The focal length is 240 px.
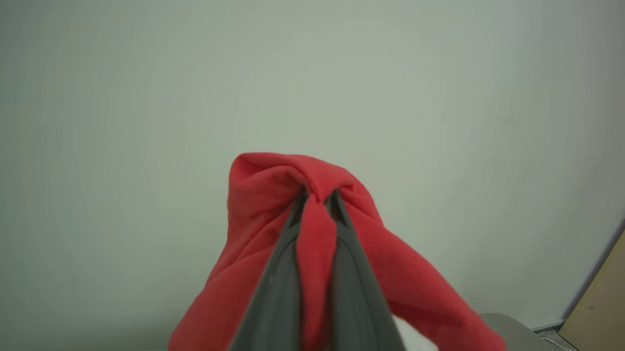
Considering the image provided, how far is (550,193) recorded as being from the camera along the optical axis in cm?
72.0

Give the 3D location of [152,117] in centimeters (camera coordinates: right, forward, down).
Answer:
(-23.7, 35.5, -7.5)

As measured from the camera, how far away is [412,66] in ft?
1.54

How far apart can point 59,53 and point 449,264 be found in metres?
0.92

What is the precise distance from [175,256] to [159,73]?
0.30m

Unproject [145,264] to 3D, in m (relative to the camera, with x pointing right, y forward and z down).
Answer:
(-0.285, 0.403, 0.169)

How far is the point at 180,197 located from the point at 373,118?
0.38 meters

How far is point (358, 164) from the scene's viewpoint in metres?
0.49

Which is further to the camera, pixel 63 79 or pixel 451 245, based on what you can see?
pixel 451 245

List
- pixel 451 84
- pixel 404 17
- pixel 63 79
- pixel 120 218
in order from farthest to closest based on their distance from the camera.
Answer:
pixel 451 84 → pixel 404 17 → pixel 120 218 → pixel 63 79

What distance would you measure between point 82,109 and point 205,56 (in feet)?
0.62

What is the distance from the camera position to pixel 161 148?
1.211ft

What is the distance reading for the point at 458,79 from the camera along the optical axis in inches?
20.06

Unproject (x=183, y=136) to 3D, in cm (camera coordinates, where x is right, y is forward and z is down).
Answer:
(-20.0, 37.5, -4.8)

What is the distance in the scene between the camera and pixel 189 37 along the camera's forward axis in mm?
347

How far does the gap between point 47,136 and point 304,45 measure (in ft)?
1.33

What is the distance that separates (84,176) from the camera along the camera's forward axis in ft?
1.13

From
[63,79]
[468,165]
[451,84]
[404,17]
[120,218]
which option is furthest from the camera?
[468,165]

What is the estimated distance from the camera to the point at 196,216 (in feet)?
1.34

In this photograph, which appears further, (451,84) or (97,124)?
(451,84)

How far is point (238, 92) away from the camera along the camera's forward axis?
38.6 centimetres

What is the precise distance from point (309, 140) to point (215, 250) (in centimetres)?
26.8

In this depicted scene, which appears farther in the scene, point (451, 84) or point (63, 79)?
point (451, 84)
